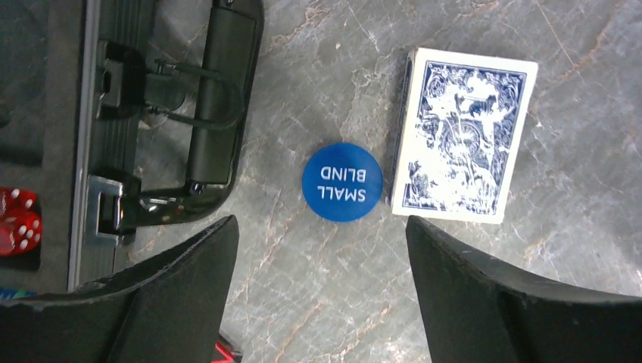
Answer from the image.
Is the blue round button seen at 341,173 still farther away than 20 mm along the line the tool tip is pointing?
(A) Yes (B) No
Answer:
(A)
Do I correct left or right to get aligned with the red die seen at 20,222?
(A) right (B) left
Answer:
(B)
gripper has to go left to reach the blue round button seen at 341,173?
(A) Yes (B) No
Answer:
(B)
